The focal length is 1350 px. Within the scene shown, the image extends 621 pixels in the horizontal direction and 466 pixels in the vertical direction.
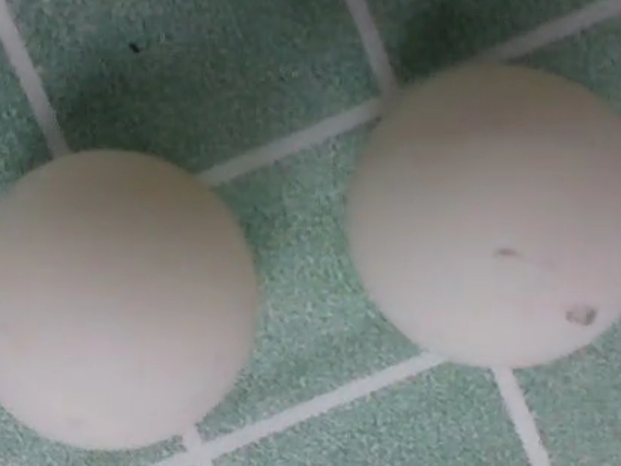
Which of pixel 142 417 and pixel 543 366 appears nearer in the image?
pixel 142 417

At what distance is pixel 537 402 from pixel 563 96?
5.4 centimetres

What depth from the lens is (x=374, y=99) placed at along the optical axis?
0.20 metres

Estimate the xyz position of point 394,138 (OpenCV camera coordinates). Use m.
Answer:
(0.011, -0.012, 0.175)

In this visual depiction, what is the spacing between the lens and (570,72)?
0.650ft

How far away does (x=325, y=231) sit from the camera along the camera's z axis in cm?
20.0

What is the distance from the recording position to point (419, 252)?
169mm

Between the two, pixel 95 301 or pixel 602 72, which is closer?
pixel 95 301

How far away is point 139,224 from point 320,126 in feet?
0.13

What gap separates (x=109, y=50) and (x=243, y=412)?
0.189 feet

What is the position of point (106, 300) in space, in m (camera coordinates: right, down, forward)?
(-0.025, 0.008, 0.166)

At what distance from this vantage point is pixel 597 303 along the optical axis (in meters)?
0.17

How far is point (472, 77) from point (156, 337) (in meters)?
0.05

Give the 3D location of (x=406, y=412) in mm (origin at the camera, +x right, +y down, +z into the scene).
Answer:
(14, 27, 206)

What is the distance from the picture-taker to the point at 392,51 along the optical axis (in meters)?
0.20

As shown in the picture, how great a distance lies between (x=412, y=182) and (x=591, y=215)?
22 millimetres

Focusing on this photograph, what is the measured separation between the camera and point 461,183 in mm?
168

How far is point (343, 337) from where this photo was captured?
203 mm

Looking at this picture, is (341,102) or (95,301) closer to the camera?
(95,301)

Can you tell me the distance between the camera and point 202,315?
16.8 cm

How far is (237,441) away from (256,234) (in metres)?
0.03
